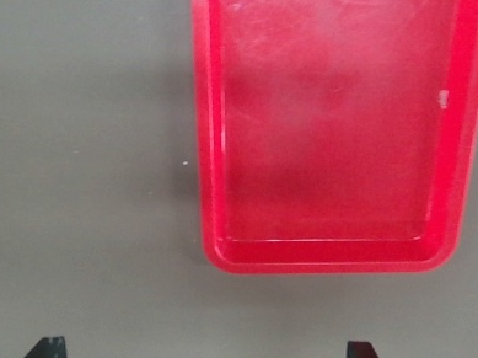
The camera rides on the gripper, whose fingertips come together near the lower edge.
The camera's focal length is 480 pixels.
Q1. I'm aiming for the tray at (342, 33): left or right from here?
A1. Right

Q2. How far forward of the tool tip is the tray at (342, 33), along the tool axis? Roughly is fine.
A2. 296 millimeters

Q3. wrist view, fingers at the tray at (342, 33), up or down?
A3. Up

